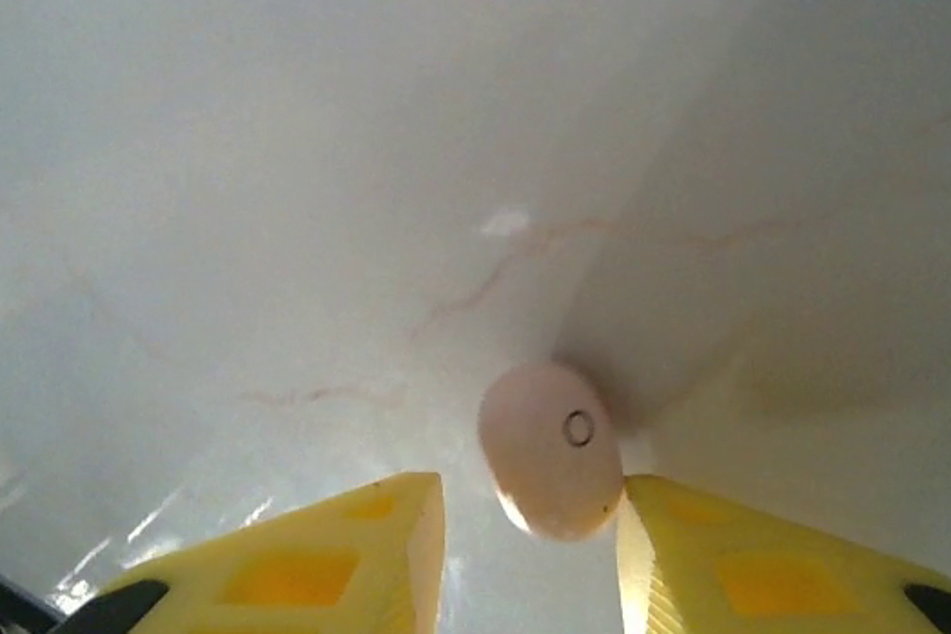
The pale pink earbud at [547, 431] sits 8 cm from the camera.
